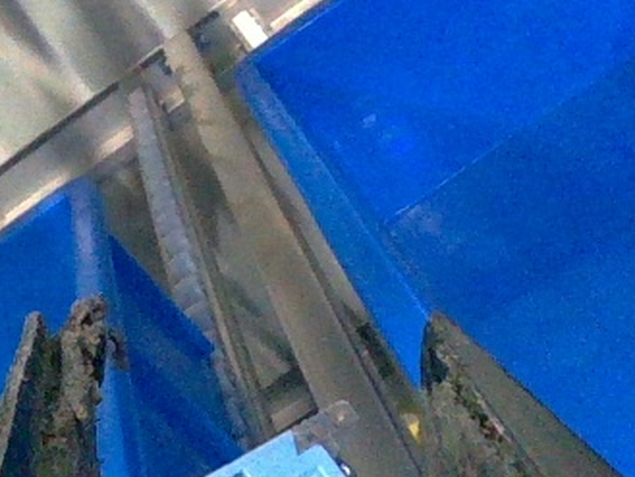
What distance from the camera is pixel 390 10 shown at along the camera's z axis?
0.54 metres

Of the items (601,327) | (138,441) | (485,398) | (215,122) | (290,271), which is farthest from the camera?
(215,122)

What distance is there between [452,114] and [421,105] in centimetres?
2.7

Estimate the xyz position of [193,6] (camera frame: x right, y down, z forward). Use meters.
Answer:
(-0.187, -0.355, 1.142)

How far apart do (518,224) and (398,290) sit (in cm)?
26.8

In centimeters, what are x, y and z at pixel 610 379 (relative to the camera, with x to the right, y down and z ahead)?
(15.7, 7.5, 45.5)

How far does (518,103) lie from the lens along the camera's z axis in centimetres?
59.7

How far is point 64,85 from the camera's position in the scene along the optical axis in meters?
1.18

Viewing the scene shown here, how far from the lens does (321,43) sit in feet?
1.76

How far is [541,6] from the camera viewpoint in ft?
1.86

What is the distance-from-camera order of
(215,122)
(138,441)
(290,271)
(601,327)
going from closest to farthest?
(138,441) < (601,327) < (290,271) < (215,122)

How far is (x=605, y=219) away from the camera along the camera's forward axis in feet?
1.73

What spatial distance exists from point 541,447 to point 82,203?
0.46m

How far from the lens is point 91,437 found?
0.276 feet

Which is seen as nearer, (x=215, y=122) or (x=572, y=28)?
(x=572, y=28)

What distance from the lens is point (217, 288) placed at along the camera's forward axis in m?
0.70

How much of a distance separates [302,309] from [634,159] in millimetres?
248

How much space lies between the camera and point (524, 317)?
1.652 feet

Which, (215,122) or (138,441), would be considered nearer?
(138,441)

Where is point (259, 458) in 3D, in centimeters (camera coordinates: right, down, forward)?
(-0.7, 2.6, 9.2)

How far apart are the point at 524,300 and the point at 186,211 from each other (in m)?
0.41

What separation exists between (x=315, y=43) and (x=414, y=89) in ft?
0.27
